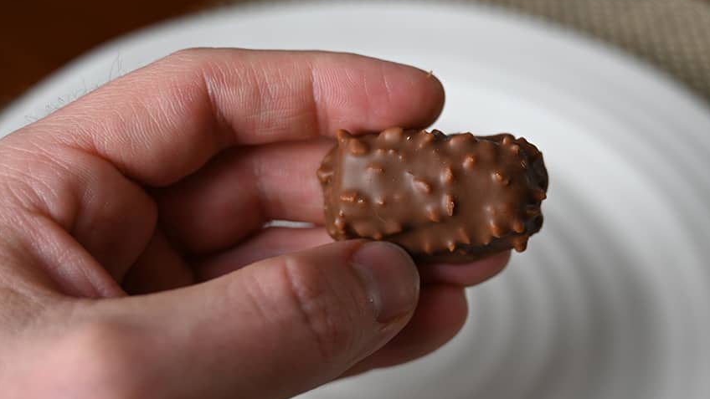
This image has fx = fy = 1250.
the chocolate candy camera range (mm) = 236
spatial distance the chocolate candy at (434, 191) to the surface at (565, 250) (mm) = 73
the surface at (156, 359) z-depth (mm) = 200
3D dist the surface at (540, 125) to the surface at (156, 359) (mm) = 147
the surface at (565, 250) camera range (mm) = 300
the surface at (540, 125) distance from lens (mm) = 321
